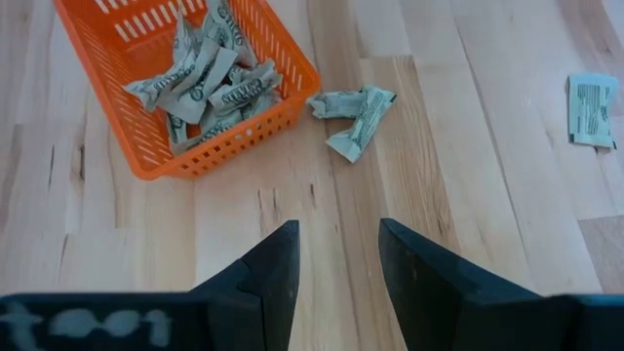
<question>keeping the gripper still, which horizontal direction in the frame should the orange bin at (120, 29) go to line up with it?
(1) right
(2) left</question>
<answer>1</answer>
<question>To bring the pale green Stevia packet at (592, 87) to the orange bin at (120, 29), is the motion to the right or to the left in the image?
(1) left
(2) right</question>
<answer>1</answer>
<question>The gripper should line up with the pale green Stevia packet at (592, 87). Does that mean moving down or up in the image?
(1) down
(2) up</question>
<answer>2</answer>
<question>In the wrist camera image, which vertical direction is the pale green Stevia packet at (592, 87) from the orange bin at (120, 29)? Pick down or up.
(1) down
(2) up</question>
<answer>1</answer>
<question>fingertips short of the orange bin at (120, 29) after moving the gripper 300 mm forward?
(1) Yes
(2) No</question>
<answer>2</answer>
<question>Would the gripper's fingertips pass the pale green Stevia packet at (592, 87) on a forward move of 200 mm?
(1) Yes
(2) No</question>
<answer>1</answer>
